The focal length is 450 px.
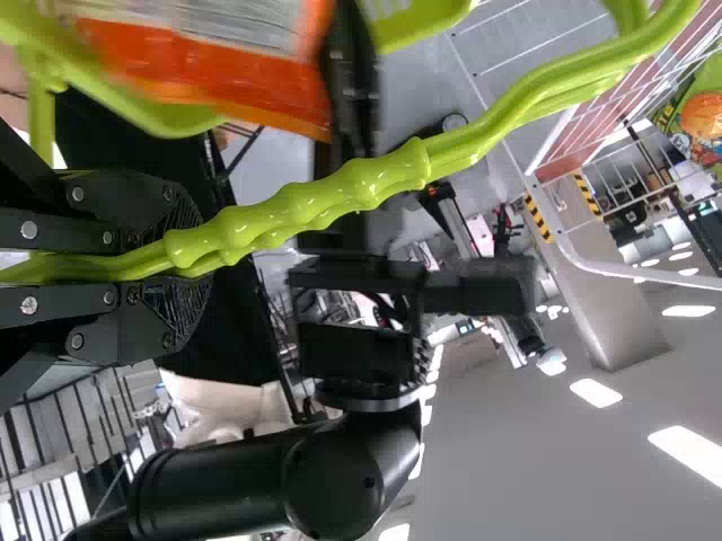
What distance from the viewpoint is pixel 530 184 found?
63.7 cm

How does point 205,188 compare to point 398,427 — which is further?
point 205,188

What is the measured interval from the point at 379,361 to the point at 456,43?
1.862 feet

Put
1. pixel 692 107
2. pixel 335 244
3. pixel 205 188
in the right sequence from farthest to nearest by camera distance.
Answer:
pixel 205 188, pixel 692 107, pixel 335 244

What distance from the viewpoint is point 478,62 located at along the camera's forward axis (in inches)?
27.04

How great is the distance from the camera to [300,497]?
0.299m

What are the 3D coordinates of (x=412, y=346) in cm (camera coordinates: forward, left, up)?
(31.1, -3.7, -5.7)

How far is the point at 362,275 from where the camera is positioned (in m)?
0.301

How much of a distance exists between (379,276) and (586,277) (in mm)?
5772

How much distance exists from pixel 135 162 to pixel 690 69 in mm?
1217

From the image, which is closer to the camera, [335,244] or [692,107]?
[335,244]

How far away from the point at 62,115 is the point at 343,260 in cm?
122.6

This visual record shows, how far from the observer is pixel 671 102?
1.791 feet

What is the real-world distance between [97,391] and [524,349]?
5.731 m

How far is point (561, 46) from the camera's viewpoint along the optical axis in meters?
0.681

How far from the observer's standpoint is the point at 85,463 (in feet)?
19.185

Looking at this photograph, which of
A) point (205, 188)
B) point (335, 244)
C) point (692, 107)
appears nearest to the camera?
point (335, 244)

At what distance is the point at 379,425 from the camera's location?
333mm

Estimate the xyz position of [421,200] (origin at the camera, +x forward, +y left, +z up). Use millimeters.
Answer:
(2808, -386, 419)

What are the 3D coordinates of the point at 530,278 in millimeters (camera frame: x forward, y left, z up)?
(266, -103, -8)

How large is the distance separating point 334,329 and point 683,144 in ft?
1.758

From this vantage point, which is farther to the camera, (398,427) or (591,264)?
(591,264)

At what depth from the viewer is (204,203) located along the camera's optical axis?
124.6cm
